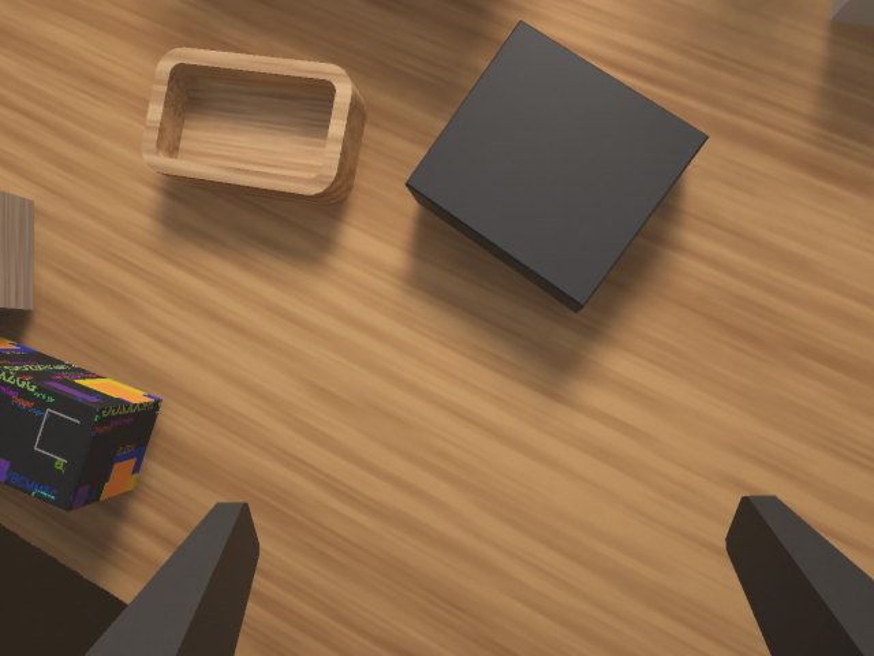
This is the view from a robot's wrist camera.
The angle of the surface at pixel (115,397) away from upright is 0 deg.
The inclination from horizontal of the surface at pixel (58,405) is 0 deg.
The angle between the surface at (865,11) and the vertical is 0 deg.
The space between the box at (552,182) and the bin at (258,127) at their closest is 27mm.
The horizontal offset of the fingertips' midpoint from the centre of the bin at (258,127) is 154mm.
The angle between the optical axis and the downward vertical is 9 deg.
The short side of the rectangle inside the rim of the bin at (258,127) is 37mm.
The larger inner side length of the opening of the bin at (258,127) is 67mm.
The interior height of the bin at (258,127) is 14mm.
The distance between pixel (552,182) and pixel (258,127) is 119mm.
